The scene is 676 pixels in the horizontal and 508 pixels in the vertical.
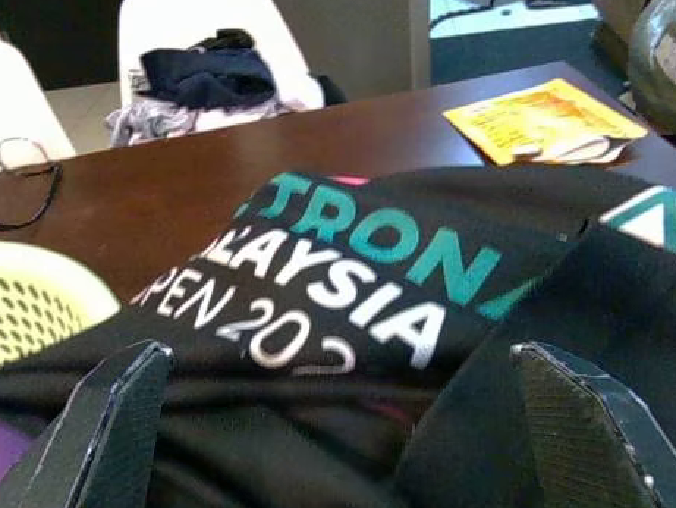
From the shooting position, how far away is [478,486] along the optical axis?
118 mm

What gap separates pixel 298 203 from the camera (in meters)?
0.20

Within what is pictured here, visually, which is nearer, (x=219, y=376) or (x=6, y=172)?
(x=219, y=376)

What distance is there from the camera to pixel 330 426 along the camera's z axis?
14.1cm

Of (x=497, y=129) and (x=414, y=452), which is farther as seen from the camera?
(x=497, y=129)

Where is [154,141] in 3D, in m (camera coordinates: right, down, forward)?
(-0.201, -0.122, 0.653)

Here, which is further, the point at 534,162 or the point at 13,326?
the point at 534,162

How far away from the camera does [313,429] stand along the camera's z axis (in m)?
0.14

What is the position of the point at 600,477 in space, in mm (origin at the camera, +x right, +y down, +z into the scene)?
(35, 30, 82)

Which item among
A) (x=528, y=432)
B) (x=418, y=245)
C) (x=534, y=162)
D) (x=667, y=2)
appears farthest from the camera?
(x=667, y=2)

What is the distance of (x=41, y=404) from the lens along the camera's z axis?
15.6cm

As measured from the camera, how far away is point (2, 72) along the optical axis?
2.498 ft

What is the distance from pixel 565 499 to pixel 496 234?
9.1 cm

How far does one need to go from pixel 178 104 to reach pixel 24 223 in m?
0.43

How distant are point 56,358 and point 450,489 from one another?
4.49 inches

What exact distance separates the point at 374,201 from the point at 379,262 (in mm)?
28

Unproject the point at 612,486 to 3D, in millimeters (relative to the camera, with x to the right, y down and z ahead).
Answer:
(36, 30, 79)

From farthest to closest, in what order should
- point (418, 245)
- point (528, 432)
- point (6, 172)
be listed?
point (6, 172) > point (418, 245) > point (528, 432)

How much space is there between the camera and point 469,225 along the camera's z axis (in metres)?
0.17

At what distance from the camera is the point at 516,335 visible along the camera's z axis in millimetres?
140

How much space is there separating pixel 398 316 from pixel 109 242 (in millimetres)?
411

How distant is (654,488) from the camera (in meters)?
0.07

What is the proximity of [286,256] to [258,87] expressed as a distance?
78.5cm
